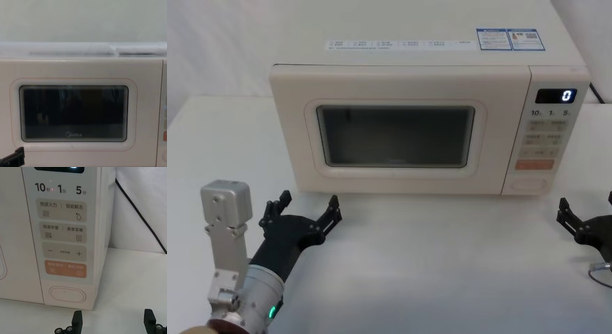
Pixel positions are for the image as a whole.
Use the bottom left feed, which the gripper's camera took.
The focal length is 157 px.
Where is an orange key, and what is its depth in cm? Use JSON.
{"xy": [65, 268], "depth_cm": 21.5}
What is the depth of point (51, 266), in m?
0.22
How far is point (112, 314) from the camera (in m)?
0.27
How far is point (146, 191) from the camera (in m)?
0.41
